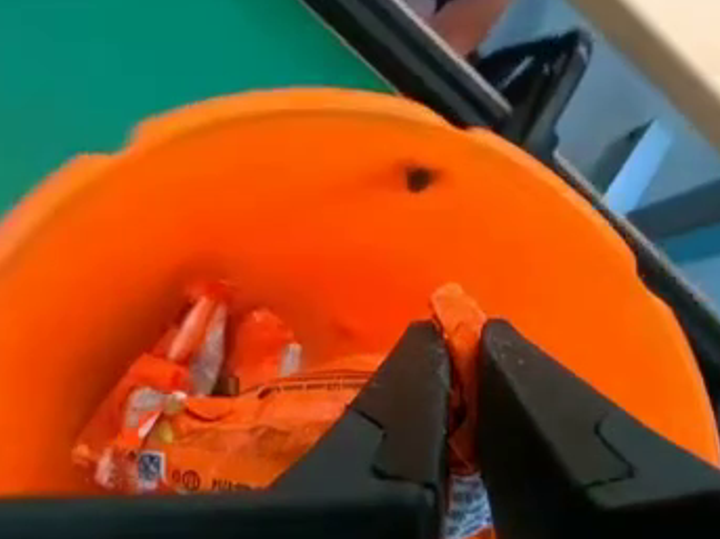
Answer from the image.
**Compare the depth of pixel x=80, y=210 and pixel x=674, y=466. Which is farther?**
Pixel x=80, y=210 is deeper.

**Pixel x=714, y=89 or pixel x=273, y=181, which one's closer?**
Pretty sure it's pixel x=273, y=181.

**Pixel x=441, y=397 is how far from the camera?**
That's 81 mm.

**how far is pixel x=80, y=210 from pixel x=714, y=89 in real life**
About 318 mm.

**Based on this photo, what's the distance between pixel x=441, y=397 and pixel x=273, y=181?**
101 mm or so.

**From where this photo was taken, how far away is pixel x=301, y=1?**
Maybe 296 mm.

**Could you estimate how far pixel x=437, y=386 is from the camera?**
It's roughly 83 mm from the lens.

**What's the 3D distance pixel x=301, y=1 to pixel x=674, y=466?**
Close to 275 mm.

